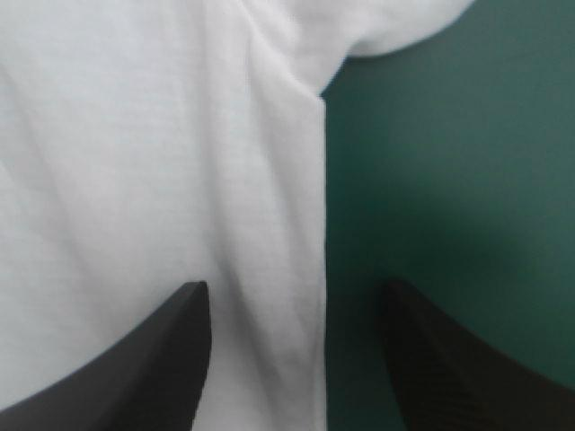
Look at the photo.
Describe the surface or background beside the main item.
It is a plain, dark green surface.
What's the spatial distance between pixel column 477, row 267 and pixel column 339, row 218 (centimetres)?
Approximately 3.8 centimeters.
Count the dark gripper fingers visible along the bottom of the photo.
Two
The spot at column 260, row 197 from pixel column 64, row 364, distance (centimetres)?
Close to 8.1 centimeters.
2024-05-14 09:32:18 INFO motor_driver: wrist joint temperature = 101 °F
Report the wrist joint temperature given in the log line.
101 °F
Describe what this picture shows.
A close-up of white fabric with soft folds lies against a dark green background, with two blurry dark gripper fingers at the bottom.
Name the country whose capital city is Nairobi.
Kenya
